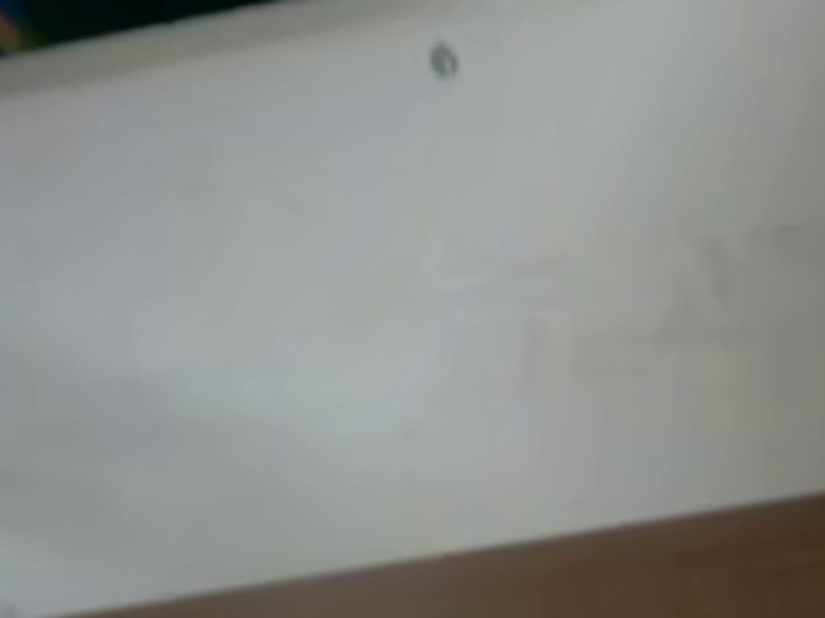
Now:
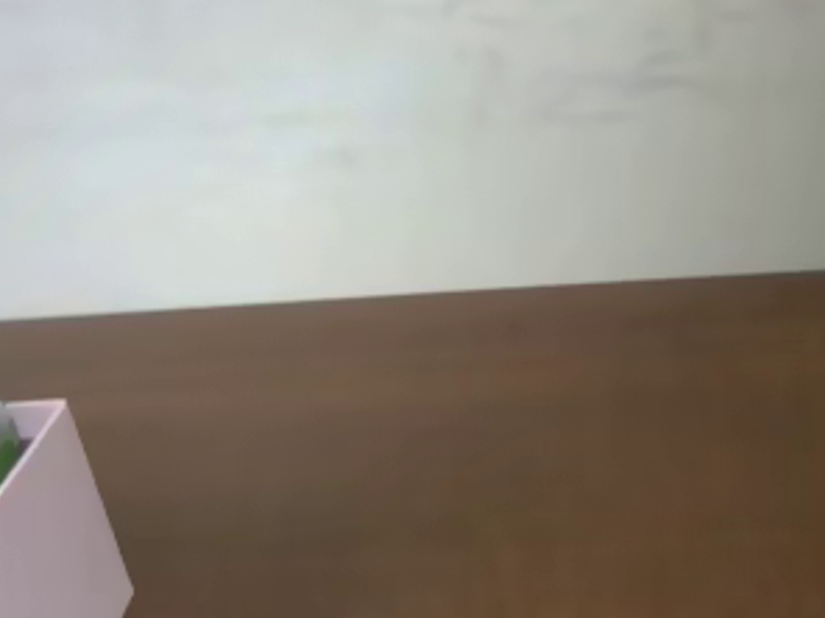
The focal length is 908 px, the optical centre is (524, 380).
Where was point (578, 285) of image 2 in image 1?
[637, 524]
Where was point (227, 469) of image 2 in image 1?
out of view
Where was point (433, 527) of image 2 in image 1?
out of view
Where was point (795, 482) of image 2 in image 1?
out of view
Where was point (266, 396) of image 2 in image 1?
out of view
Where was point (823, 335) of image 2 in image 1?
out of view
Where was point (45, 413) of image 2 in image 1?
out of view
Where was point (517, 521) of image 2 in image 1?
out of view
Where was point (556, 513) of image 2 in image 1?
out of view
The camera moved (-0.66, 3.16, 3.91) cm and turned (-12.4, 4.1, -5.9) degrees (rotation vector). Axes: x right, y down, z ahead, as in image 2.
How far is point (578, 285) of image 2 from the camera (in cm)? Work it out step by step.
In image 1: (637, 524)
Lens distortion: small
Corrected for the turn = (637, 524) rotated by (12.4, -4.1, 5.9) degrees = (565, 334)
Shift in y = 334 − 285 = 49 px
Pixels from centre = 334 − 380 = -46 px
Depth = (focal length × move down − pixels from centre × move ahead) ÷ shift = (908 × 3.16 − (-46) × 3.91) ÷ 49 = (2869.28 − (-179.86)) ÷ 49 = 3049.14 ÷ 49 = 62.2 cm
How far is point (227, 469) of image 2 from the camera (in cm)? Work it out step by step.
In image 1: out of view, so can't triangulate
Estimated depth ≈ 44.8 cm
